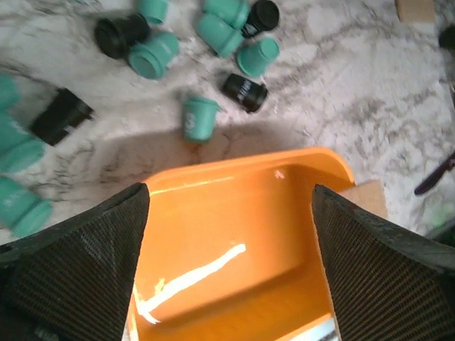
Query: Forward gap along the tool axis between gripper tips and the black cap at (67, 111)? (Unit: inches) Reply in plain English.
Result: About 4.1 inches along the axis.
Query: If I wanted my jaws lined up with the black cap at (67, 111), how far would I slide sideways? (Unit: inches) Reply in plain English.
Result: 4.8 inches left.
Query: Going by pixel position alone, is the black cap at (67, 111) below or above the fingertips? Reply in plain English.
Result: In the camera image, the black cap at (67, 111) is above the fingertips.
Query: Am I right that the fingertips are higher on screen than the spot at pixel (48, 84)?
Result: No.
